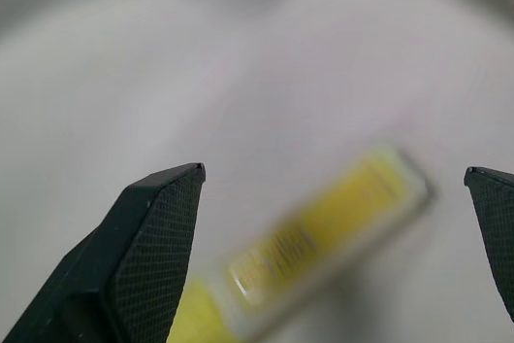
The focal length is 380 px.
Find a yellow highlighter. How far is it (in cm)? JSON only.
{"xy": [228, 306], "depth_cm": 12.4}
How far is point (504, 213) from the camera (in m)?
0.084
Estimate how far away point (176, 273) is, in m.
0.080
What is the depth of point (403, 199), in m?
0.133
